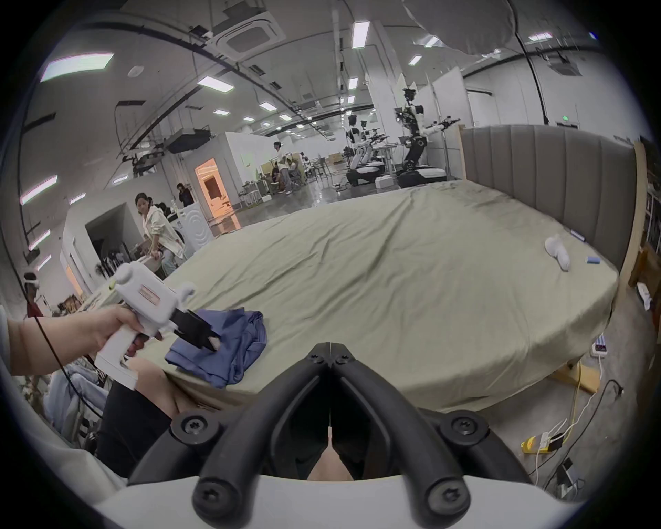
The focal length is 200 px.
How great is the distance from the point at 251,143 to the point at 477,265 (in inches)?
364.94

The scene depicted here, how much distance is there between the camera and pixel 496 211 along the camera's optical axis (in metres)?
0.562

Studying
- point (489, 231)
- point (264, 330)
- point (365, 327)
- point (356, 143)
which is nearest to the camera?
point (365, 327)

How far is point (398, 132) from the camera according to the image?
485.7cm

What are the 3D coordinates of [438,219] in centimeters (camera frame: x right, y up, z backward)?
(38.4, 16.1, -62.1)

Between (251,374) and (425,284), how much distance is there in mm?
381

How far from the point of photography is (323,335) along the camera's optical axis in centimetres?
34.1

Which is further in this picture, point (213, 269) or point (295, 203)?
point (295, 203)

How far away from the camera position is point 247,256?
80.1cm

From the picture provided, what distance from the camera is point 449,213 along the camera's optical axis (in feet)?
2.125

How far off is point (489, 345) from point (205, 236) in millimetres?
3493

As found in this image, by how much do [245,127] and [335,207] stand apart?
8.792 m

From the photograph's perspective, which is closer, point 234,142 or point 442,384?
point 442,384

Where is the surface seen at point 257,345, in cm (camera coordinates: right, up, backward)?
(-14.0, -15.4, -33.9)

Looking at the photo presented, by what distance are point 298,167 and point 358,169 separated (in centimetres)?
371.1

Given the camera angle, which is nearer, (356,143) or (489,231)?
(489,231)

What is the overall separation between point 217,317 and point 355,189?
397.6 cm

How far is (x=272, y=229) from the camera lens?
105.3 centimetres

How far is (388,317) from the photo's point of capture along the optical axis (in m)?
0.339

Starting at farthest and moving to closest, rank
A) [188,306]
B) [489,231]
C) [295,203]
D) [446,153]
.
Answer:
[295,203] → [446,153] → [188,306] → [489,231]

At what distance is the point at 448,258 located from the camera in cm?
42.8

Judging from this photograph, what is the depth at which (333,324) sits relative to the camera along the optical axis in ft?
1.177

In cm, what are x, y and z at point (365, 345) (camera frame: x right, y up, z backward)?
(5.7, -13.1, -30.1)
